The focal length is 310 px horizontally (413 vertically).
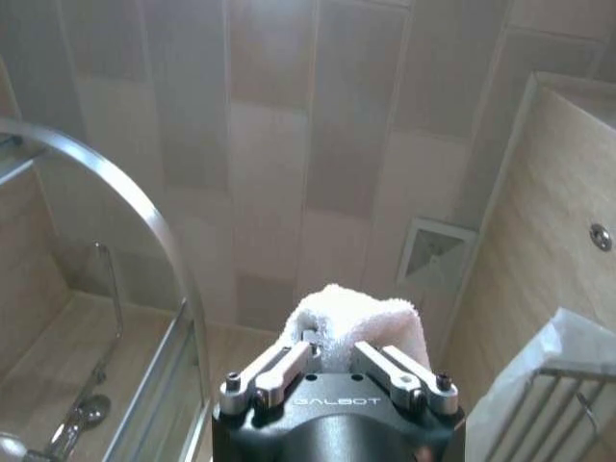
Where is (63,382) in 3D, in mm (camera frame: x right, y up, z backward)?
(-1070, -474, -1331)

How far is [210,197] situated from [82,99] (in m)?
0.556

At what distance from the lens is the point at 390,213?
4.212 feet

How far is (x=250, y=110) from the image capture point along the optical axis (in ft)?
3.840

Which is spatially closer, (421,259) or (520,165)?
(520,165)

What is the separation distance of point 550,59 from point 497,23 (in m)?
0.200

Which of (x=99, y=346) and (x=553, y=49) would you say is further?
(x=99, y=346)

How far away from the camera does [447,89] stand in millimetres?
1070

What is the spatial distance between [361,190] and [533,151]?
580mm

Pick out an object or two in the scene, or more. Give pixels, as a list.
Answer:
- bunched white towel (358, 319)

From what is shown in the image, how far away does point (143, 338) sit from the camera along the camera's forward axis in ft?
5.032

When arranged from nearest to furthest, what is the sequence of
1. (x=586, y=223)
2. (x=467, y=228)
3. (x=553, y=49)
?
(x=586, y=223), (x=553, y=49), (x=467, y=228)

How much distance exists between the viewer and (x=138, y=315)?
161.8 cm

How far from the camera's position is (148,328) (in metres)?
1.570

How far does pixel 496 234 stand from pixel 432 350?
1.909ft

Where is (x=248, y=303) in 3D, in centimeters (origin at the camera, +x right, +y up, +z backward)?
(-31.2, -25.3, -155.5)

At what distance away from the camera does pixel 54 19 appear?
1107mm

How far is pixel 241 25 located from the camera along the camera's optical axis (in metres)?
1.055
